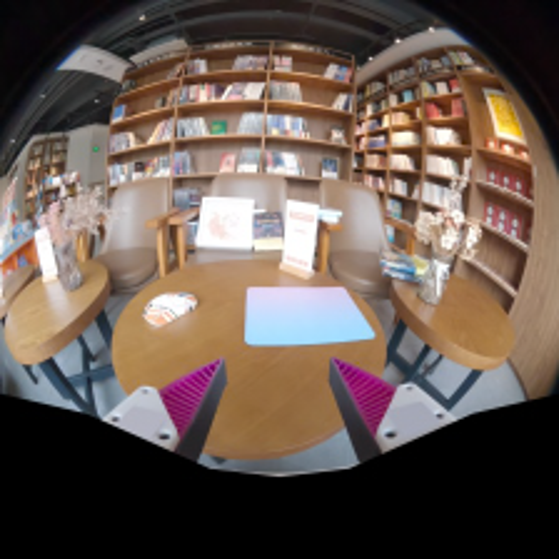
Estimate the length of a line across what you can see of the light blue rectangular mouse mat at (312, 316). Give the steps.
Real size ≈ 26.0 cm
Opposite edges: (245, 316), (363, 316)
Size in pixels = 363 - 245 = 118 px
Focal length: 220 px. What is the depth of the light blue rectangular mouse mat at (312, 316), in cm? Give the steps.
Depth = focal length · real size / size in pixels = 220 · 26.0 / 118 = 48.5 cm
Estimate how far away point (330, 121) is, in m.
1.81
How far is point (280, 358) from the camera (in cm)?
35.2
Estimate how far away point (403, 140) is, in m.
2.08
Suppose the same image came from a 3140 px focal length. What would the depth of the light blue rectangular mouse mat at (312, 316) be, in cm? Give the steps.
Depth = focal length · real size / size in pixels = 3140 · 26.0 / 118 = 691.9 cm
